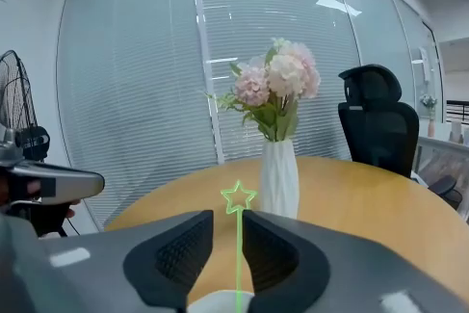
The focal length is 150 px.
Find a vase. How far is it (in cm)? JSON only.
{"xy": [279, 187], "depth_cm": 21.6}
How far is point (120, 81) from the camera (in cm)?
70.3
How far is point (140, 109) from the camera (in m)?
0.74
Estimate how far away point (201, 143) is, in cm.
80.2
